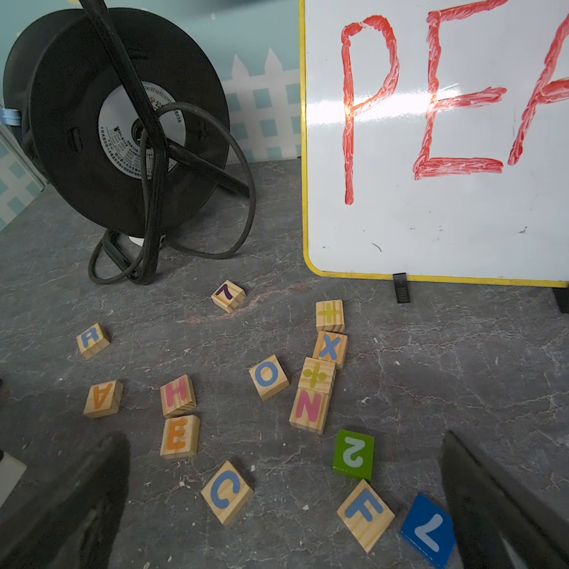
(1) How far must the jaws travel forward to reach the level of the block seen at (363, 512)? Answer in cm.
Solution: 7.3 cm forward.
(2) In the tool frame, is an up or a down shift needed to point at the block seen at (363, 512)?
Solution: You'd move down.
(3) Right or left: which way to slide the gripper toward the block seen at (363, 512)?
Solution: Hmm, right.
